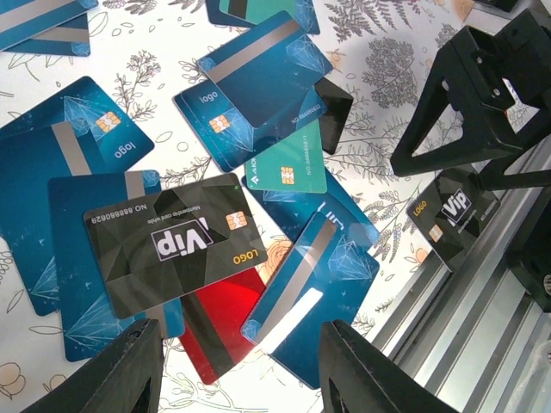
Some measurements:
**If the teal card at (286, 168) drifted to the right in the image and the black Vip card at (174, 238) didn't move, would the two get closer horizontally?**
No.

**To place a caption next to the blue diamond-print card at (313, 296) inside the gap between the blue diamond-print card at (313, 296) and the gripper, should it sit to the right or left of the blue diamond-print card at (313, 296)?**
Left.

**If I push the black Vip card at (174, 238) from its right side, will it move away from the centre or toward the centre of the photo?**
Away from the centre.

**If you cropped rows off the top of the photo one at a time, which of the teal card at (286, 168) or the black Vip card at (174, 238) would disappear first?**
The teal card.

